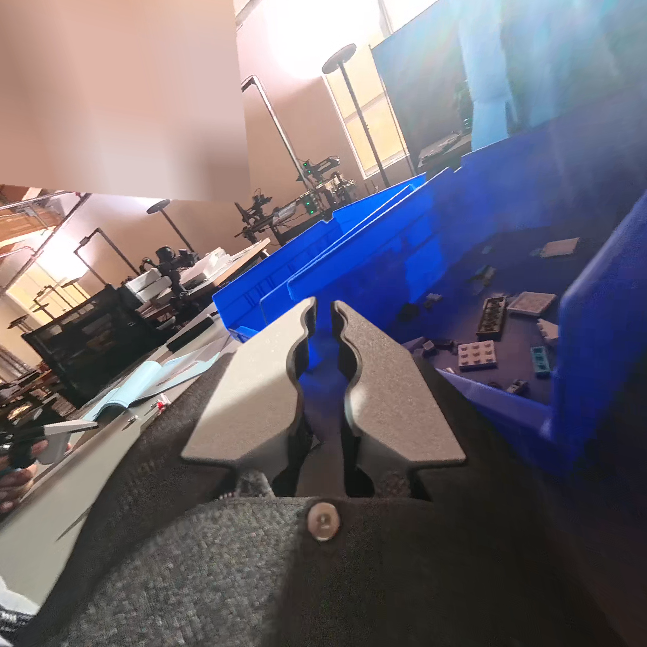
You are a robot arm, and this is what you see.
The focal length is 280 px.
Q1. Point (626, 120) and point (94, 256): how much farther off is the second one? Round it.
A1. Approximately 167 inches.

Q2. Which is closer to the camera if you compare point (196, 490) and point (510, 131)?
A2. Pretty sure it's point (196, 490).

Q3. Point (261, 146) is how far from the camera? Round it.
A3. 142 inches.

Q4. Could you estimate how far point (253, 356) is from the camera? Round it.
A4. Depth: 4 inches.

